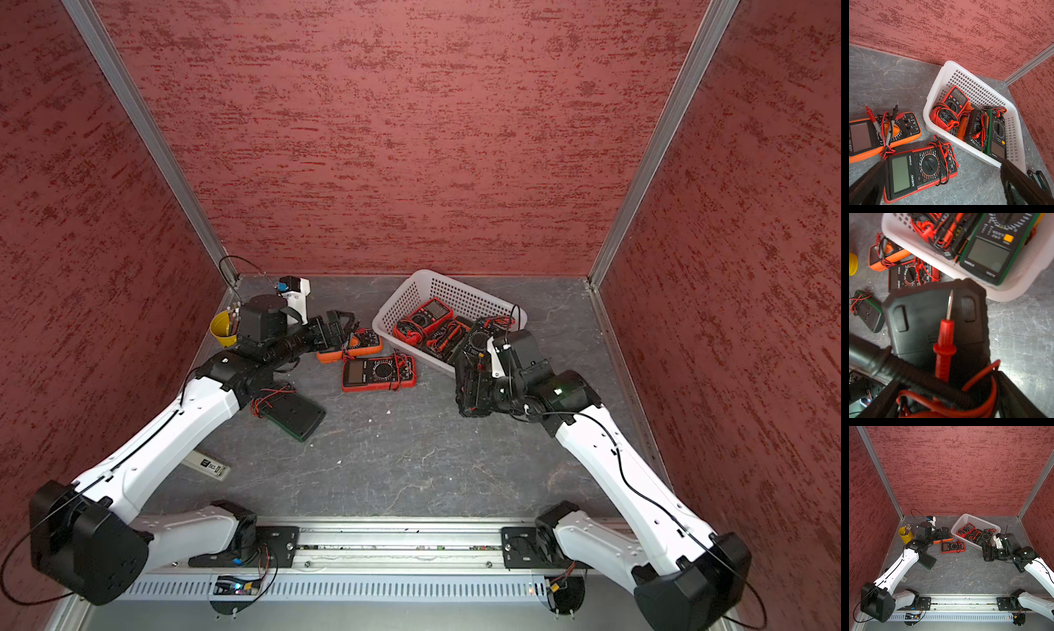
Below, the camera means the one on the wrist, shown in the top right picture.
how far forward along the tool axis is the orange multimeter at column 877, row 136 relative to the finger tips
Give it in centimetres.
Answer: 14 cm
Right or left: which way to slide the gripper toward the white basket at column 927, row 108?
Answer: left
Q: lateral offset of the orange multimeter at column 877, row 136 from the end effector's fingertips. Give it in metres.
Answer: 0.15 m left
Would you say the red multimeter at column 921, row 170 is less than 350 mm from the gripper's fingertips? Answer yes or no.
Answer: yes
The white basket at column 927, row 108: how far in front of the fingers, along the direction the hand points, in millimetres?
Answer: 186 mm
